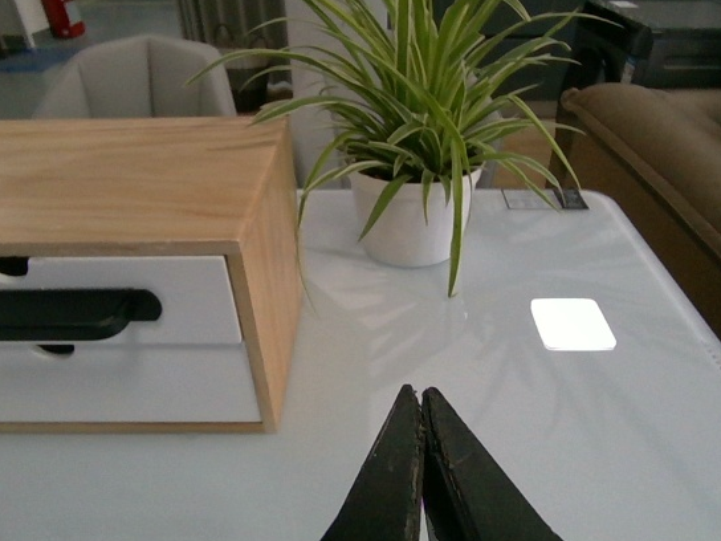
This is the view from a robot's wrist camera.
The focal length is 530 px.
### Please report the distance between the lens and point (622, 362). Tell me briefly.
Estimated at 56.4 cm.

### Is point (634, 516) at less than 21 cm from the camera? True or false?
False.

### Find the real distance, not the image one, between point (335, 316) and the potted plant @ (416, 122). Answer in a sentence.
That's roughly 24.2 cm.

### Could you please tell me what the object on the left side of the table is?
It is a light wooden cabinet with a white front and a black handle.

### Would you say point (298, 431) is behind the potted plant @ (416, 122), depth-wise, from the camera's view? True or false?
False.

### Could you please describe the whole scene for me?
A pale, smooth tabletop holds a light wooden cabinet with a white front and a black handle, along with a leafy plant in a white pot and a flat white square. Dark, pointed gripper fingers reach in from the bottom edge. Behind the table there are a light-coloured chair on the left and a brown padded piece of furniture on the right.

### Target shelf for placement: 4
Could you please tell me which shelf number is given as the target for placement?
Shelf 4.

